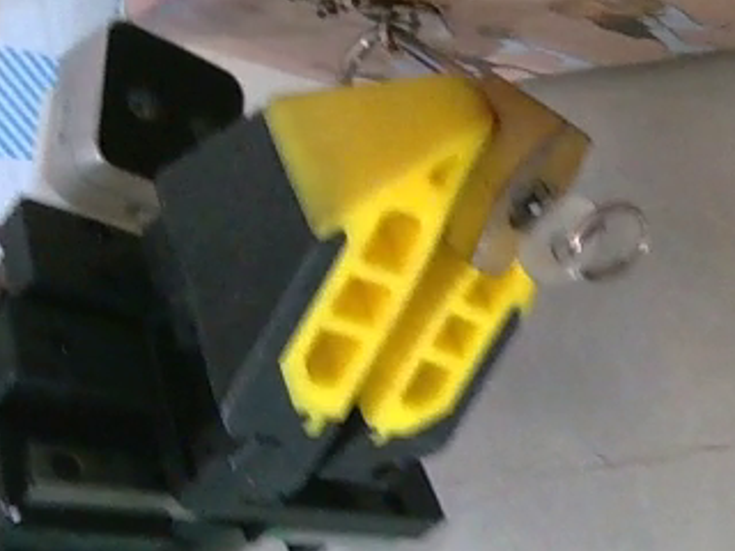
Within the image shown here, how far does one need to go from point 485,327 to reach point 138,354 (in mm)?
67

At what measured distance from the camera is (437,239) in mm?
163

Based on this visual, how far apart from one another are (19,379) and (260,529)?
0.052 metres

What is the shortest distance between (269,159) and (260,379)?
38 mm

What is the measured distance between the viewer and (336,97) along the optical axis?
0.163m

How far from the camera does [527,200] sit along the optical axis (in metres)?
0.154

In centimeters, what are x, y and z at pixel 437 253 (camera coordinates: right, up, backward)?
(1.3, 0.4, -16.4)

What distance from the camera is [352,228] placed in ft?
0.482

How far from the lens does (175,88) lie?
0.759ft

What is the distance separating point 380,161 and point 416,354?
1.51 inches

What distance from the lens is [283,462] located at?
162 millimetres

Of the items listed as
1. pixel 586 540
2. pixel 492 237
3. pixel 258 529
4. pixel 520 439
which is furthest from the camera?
pixel 520 439

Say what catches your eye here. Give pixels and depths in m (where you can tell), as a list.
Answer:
- key (605,239)
- padlock (520,175): 0.151 m

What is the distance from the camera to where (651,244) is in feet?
0.696

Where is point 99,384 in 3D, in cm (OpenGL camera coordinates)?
(-4.8, -2.0, -16.8)

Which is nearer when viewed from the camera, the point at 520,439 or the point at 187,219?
the point at 187,219

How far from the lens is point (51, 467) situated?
0.158 metres

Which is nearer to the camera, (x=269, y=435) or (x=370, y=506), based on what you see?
(x=269, y=435)
